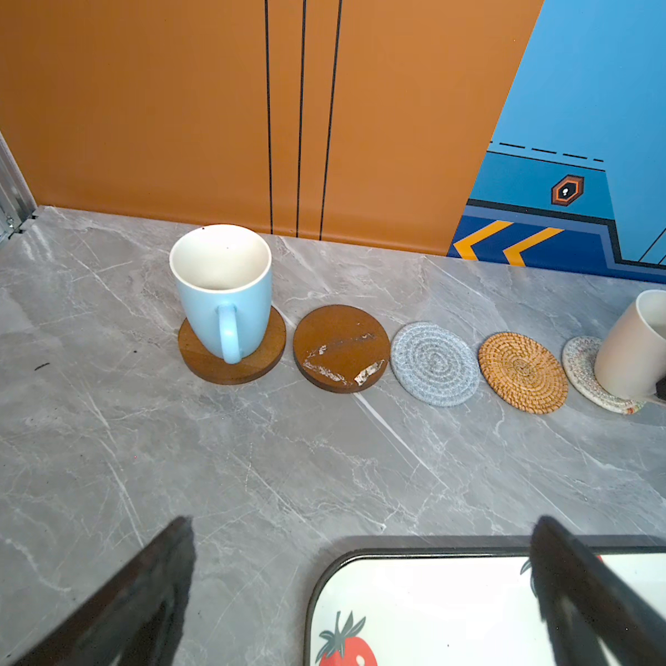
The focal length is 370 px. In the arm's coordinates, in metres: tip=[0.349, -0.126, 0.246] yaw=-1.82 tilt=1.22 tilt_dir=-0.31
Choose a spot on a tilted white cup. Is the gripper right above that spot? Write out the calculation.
Tilted white cup: at (652, 341)
Going straight down, the gripper lands at: (300, 639)
Offset right in the image: about 0.318 m
Offset up in the image: about 0.214 m
Image right, in the arm's axes = (cos(yaw), sin(yaw)) = (cos(-1.82), sin(-1.82)) = (-0.247, -0.969)
Image up, in the arm's axes = (-sin(yaw), cos(yaw)) = (0.969, -0.247)
Move = offset right * image right + offset up * image up = 0.318 * (-0.247, -0.969) + 0.214 * (0.969, -0.247) = (0.129, -0.361) m
Target = tip + move = (0.349, -0.126) + (0.129, -0.361) = (0.478, -0.487) m
Distance to move = sqrt(0.129^2 + (-0.361)^2) = 0.383 m
Lined up (within 0.02 m)? 0.383 >= 0.02, so no
